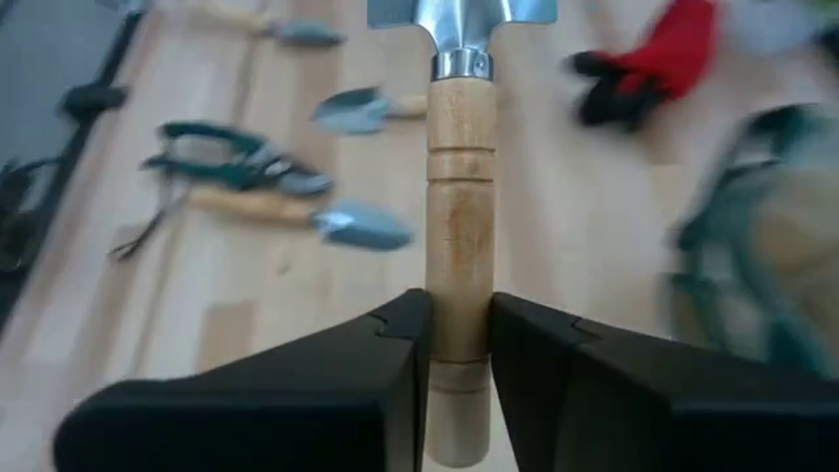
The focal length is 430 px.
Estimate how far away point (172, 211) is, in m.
0.351
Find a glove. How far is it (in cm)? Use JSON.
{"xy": [645, 78], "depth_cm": 35.3}
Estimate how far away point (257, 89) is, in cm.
42.1
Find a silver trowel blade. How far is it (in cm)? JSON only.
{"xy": [359, 224], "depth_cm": 33.9}
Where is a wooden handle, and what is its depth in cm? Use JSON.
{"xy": [257, 205], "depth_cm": 33.6}
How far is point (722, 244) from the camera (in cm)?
18.6
